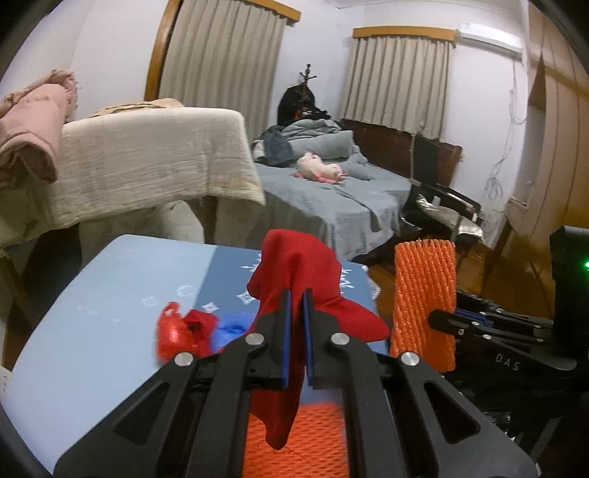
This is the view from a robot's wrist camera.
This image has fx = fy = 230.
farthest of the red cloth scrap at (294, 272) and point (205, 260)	point (205, 260)
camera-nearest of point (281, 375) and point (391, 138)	point (281, 375)
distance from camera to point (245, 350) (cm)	7.0
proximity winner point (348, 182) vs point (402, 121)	point (348, 182)
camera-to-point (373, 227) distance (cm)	118.1
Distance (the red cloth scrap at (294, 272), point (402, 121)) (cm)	291.0
